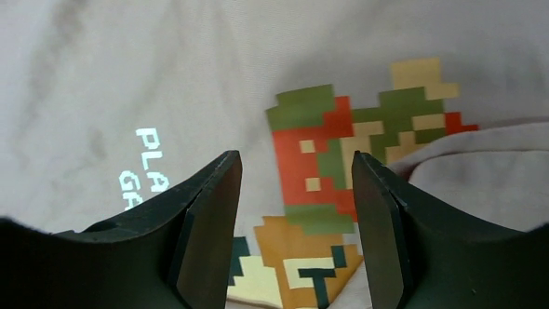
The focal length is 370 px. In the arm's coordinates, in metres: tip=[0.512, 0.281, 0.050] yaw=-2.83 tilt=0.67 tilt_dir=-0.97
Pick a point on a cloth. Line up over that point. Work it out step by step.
Cloth: pixel (164, 9)
Where the gripper would land: (313, 132)
Gap right in the image ≈ -0.080 m
Gap up in the image ≈ 0.062 m
Image right, in the arm's axes = (cos(yaw), sin(yaw)) = (cos(-2.83), sin(-2.83)) = (-0.952, -0.307)
Image up, in the arm's axes = (-sin(yaw), cos(yaw)) = (0.307, -0.952)
Move = gap right × image right + gap up × image up = -0.080 × (-0.952, -0.307) + 0.062 × (0.307, -0.952) = (0.095, -0.034) m
Goal = tip + move = (0.512, 0.281) + (0.095, -0.034) = (0.607, 0.247) m
Length of the move = √(0.095² + (-0.034)²) = 0.101 m
Lined up already (within 0.02 m)? 0.101 ≥ 0.02, so no
